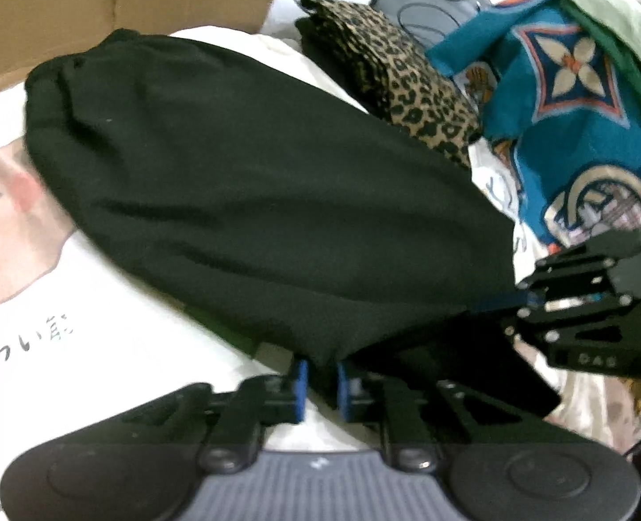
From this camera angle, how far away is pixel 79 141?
178 millimetres

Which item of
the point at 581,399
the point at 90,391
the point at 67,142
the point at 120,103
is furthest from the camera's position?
the point at 581,399

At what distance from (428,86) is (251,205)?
0.31 metres

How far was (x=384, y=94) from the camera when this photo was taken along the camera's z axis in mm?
354

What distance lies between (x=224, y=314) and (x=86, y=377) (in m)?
0.09

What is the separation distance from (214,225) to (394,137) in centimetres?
21.3

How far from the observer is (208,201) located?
190 millimetres

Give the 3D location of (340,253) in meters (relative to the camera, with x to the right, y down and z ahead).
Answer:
(0.013, -0.005, 0.218)

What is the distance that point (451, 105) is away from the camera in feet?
1.28

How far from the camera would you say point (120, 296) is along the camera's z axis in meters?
0.16

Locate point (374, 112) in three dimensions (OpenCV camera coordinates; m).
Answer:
(0.065, -0.181, 0.368)

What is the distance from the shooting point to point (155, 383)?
0.14 metres

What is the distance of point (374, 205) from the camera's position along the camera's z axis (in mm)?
254

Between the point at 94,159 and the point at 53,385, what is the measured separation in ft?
0.48

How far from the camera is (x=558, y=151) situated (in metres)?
0.40

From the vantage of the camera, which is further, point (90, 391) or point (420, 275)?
point (420, 275)

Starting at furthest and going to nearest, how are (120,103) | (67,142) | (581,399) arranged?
(581,399)
(120,103)
(67,142)

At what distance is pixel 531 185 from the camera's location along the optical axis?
0.46 meters

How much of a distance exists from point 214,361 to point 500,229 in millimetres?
328

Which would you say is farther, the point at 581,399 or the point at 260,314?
the point at 581,399

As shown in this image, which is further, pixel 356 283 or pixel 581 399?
pixel 581 399

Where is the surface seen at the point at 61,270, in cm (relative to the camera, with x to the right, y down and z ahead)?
(-16.0, 0.3, 15.6)

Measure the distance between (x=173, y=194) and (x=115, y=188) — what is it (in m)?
0.04
